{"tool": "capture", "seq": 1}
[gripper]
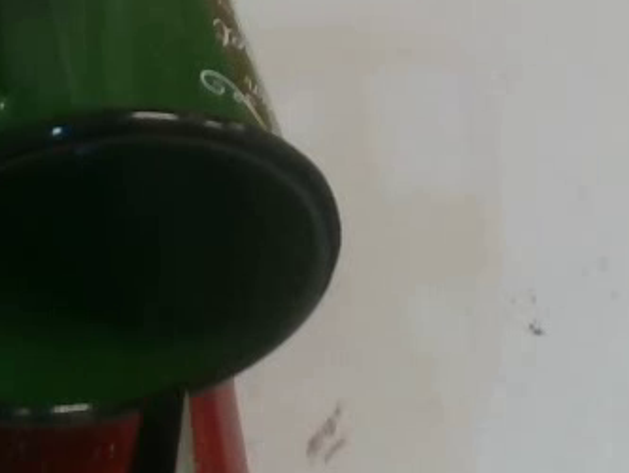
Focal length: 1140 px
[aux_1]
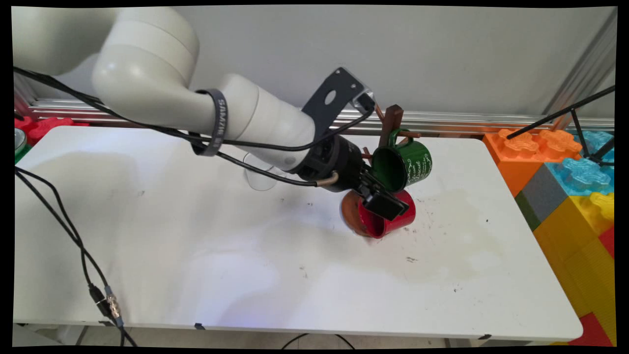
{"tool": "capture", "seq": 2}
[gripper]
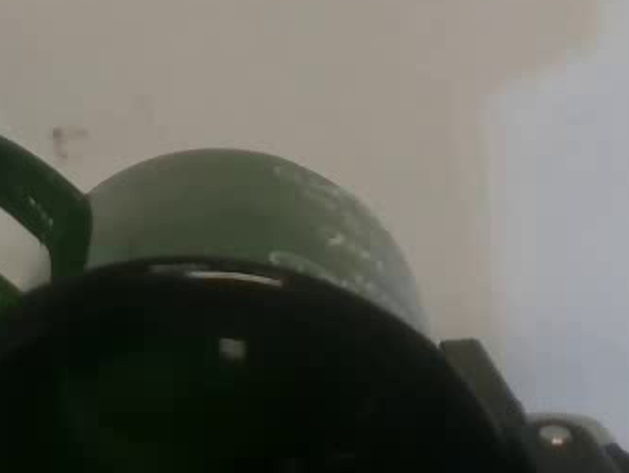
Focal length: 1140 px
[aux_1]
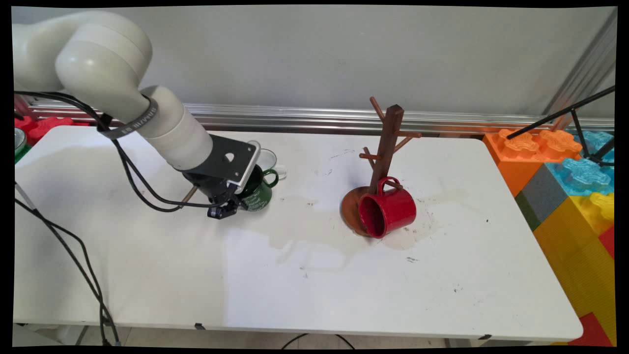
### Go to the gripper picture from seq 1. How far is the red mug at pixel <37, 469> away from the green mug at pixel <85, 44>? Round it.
That's roughly 5 in.

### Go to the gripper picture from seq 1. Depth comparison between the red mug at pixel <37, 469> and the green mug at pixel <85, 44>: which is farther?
The red mug is further away.

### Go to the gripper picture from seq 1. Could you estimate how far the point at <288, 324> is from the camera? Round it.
Estimated at 9 in.

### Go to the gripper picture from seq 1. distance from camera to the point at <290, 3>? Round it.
Roughly 22 in from the viewpoint.

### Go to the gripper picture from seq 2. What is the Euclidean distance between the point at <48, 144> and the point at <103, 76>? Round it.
roughly 1 in

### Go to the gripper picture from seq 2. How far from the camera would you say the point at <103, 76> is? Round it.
Looks like 12 in.

